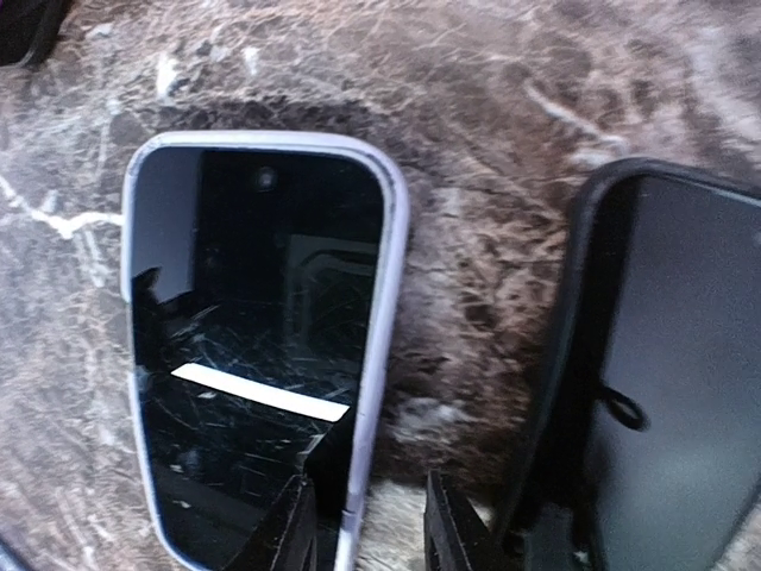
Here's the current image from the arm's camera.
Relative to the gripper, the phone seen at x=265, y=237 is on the left.
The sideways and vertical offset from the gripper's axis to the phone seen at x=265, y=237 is 24 mm to the left and 58 mm up.
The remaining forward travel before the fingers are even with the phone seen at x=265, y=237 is 24 mm.
